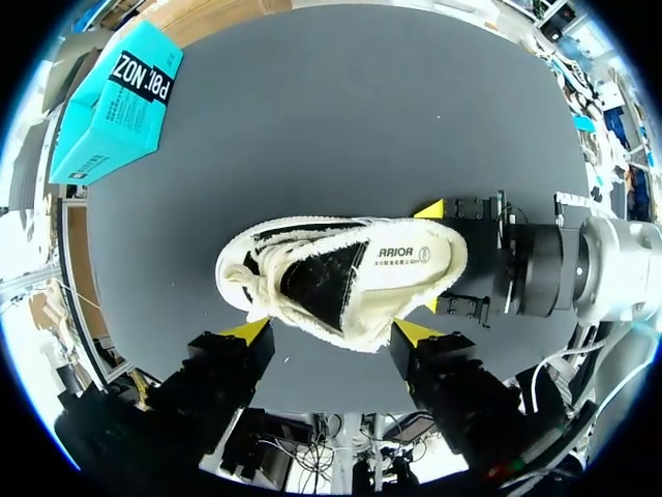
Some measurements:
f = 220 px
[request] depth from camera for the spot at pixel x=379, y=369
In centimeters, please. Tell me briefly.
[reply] 25.5cm.
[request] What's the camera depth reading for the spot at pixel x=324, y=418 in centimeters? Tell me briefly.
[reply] 91.5cm from the camera.
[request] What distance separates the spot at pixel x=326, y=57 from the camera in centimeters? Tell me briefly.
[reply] 22.0cm or so.
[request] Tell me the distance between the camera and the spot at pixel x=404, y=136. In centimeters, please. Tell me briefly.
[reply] Looks like 22.6cm.
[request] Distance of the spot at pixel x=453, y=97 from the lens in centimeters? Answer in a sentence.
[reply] It's about 21.5cm away.
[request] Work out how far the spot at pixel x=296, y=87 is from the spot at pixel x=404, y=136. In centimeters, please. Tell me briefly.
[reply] Around 15.2cm, point to point.
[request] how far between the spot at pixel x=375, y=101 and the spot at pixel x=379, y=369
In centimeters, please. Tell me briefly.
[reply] Best guess: 34.4cm.
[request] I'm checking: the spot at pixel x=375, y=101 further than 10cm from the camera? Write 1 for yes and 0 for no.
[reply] 1
